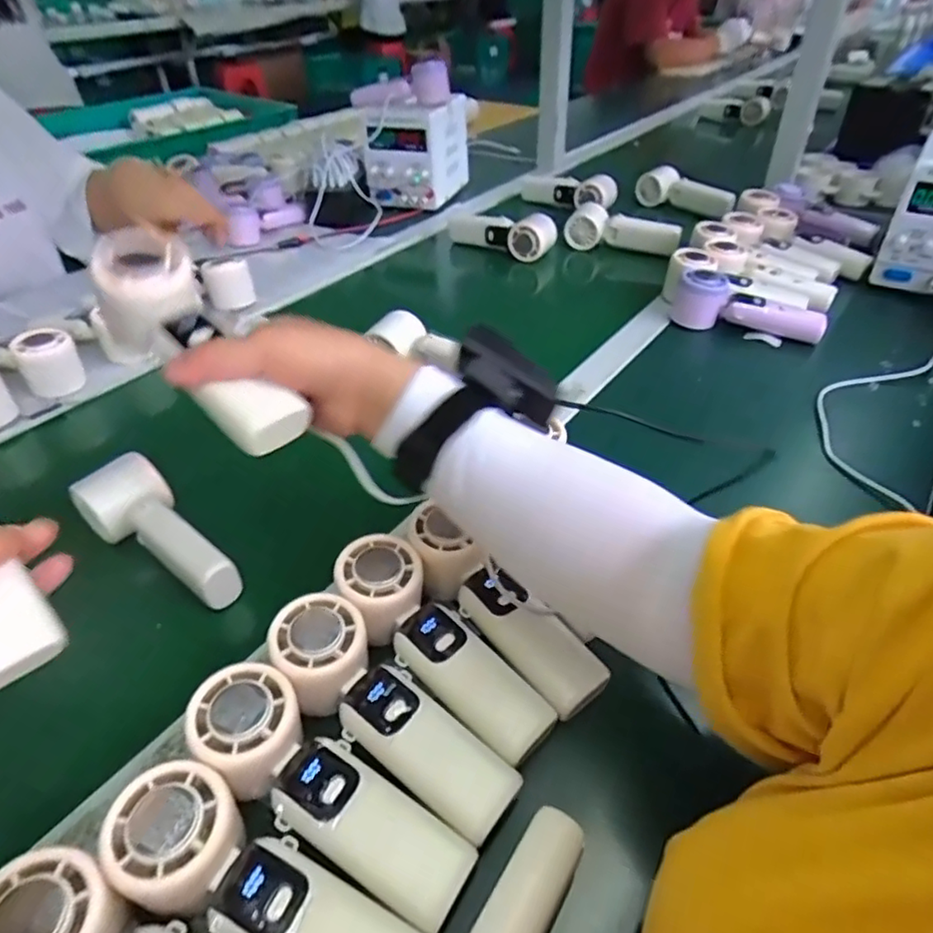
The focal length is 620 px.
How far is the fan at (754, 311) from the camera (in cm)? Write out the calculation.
Edges: (672, 299), (827, 319)
Actual size ≈ 18.3 cm
Size in the image = √((827 − 672)² + (319 − 299)²) = 156 px
Depth = focal length × actual size ÷ size in the image = 620 × 18.3 ÷ 156 = 72.7 cm
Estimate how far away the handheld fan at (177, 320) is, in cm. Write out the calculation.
Edges: (104, 234), (274, 452)
Actual size ≈ 16.2 cm
Size in the image = √((274 − 104)² + (452 − 234)²) = 276 px
Depth = focal length × actual size ÷ size in the image = 620 × 16.2 ÷ 276 = 36.4 cm
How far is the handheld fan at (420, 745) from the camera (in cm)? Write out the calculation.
Edges: (351, 680), (501, 816)
Actual size ≈ 11.6 cm
Size in the image = √((501 − 351)² + (816 − 680)²) = 202 px
Depth = focal length × actual size ÷ size in the image = 620 × 11.6 ÷ 202 = 35.6 cm
